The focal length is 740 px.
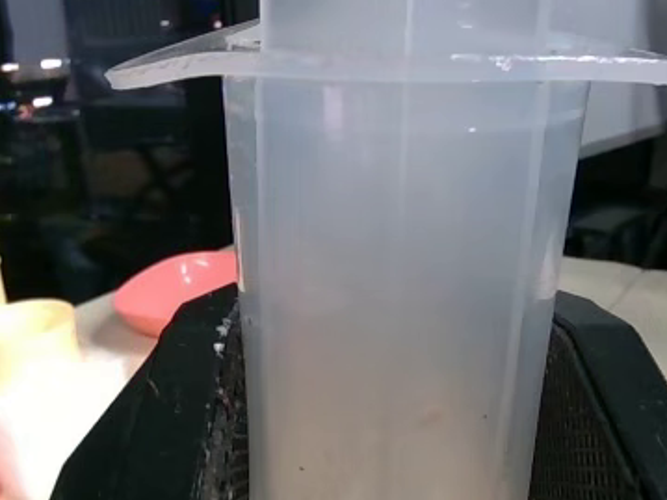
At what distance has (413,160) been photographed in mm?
68

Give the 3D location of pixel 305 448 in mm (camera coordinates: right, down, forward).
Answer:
(-3, 22, 80)

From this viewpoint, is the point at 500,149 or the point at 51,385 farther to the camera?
the point at 51,385

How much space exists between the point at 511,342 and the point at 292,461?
0.090 feet

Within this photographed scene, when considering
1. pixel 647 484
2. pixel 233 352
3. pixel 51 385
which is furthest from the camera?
pixel 51 385

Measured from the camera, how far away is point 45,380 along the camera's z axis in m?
0.411

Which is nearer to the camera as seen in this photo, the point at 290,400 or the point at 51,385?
the point at 290,400

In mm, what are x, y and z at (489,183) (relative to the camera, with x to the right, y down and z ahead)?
(15, -6, 70)

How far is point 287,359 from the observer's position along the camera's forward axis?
0.254 feet

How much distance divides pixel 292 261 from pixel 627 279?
2.204 feet

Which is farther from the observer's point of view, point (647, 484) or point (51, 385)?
point (51, 385)

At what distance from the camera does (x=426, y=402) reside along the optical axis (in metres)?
0.075

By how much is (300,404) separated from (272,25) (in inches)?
1.55

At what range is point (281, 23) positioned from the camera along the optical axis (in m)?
0.071

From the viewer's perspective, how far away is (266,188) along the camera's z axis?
2.90 inches

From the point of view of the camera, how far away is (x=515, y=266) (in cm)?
7.3

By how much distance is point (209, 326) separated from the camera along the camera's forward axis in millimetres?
82

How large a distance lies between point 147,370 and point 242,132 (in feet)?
0.087

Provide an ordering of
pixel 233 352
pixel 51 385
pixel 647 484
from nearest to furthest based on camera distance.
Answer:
1. pixel 647 484
2. pixel 233 352
3. pixel 51 385

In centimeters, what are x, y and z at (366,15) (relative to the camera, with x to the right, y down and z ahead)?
(0.3, -2.2, 6.8)

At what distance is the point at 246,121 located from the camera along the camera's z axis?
0.074 m
